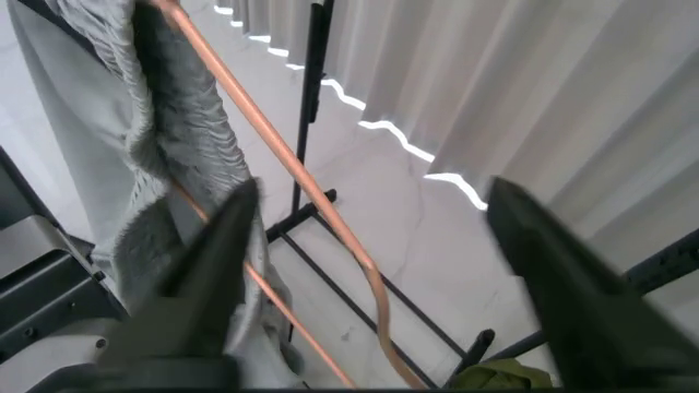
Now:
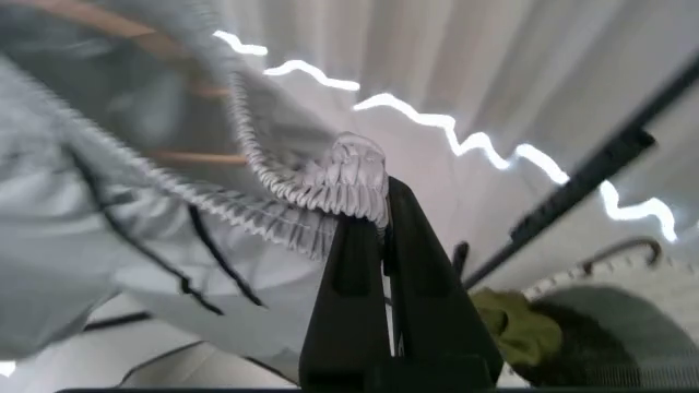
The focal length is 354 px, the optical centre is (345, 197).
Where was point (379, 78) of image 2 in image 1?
[456, 158]
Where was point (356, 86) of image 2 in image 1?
[433, 160]
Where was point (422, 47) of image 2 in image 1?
[504, 144]
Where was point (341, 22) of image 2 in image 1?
[439, 103]
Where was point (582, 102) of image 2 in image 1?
[645, 237]
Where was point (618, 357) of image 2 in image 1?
out of view
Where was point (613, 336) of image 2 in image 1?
out of view
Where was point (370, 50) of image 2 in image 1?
[457, 133]
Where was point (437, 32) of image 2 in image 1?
[522, 135]
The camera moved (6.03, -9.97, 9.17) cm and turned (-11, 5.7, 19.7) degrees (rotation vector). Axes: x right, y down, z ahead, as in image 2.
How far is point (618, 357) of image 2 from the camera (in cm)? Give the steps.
Match in image 1: out of view, so can't triangulate
Estimated depth ~ 84.6 cm
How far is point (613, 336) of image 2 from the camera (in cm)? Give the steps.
Match in image 1: out of view, so can't triangulate
Estimated depth ~ 84.5 cm
